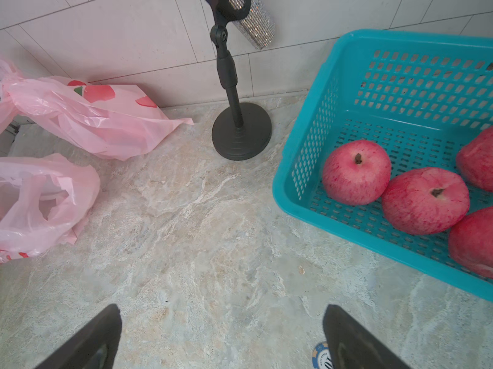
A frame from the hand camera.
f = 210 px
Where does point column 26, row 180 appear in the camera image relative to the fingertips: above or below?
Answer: above
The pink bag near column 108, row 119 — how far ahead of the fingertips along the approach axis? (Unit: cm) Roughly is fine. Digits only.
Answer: 29
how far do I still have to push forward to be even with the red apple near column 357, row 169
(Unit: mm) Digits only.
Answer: 179
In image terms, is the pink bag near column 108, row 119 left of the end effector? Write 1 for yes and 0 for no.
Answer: 1
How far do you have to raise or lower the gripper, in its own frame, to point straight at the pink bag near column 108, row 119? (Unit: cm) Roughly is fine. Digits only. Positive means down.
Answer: -4
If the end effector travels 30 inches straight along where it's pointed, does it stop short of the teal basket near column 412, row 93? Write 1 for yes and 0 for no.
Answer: 0
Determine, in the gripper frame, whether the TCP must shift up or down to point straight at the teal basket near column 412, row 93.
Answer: up
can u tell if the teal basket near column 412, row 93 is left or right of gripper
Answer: right
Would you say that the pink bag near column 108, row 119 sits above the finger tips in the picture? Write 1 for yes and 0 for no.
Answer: 1
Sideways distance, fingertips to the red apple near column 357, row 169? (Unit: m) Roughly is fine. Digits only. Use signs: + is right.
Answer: +0.16
